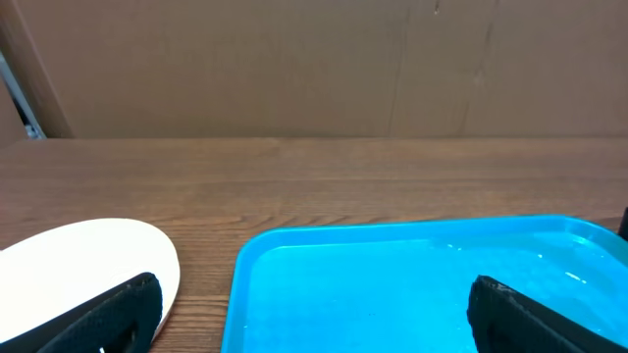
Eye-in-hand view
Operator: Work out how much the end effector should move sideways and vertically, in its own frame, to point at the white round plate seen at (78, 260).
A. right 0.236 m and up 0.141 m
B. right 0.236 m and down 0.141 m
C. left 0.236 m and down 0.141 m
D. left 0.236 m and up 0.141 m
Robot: C
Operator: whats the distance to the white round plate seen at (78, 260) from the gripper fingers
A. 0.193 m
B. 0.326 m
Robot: B
